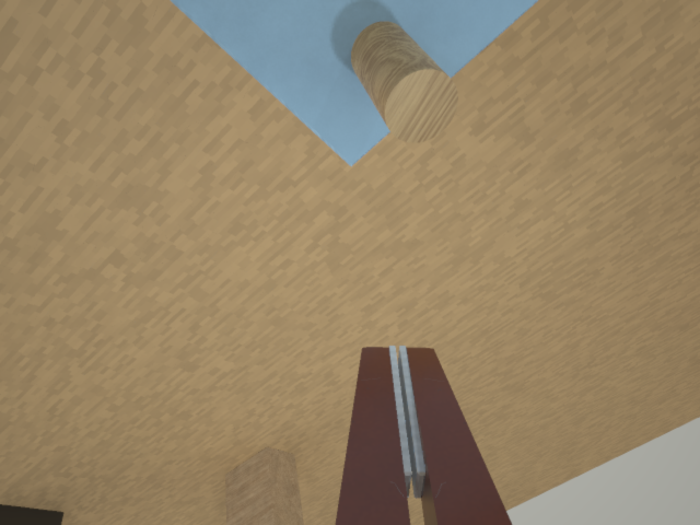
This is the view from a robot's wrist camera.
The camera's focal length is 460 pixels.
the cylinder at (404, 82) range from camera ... 0.19m
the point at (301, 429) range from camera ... 2.37m
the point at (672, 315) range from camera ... 2.41m
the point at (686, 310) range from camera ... 2.41m
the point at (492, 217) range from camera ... 1.65m
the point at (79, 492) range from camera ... 2.32m
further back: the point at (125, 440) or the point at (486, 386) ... The point at (486, 386)
